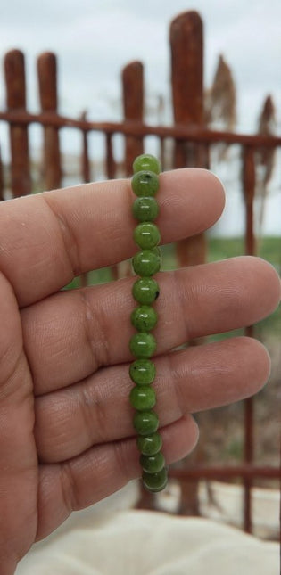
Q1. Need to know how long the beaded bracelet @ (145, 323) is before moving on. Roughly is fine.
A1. around 10 centimeters

